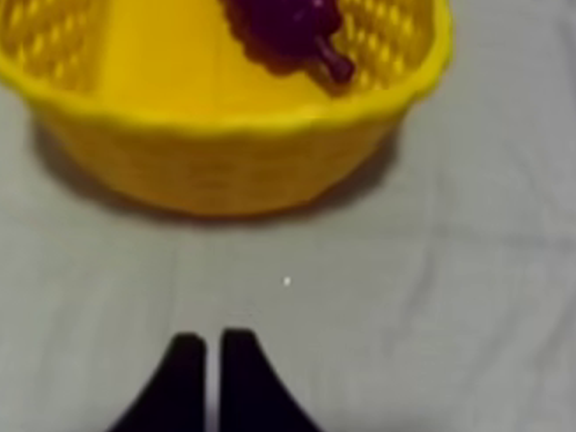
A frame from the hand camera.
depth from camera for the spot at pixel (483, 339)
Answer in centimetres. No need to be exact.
about 30 cm

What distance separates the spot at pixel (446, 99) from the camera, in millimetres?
about 361 mm

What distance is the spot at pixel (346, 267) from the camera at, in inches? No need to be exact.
about 12 in

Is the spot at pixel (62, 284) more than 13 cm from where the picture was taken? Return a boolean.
true

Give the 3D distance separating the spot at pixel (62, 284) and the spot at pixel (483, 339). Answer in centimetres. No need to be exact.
about 19 cm

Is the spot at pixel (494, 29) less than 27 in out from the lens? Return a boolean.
true

